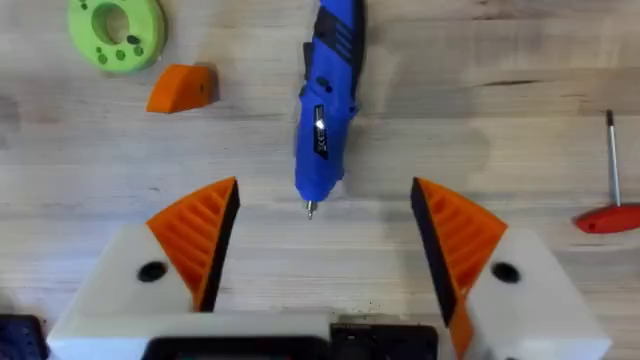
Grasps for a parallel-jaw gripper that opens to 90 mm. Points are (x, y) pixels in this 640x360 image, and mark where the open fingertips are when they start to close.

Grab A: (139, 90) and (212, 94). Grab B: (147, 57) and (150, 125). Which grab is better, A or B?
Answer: A

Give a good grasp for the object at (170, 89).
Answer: [[177, 123], [181, 59]]

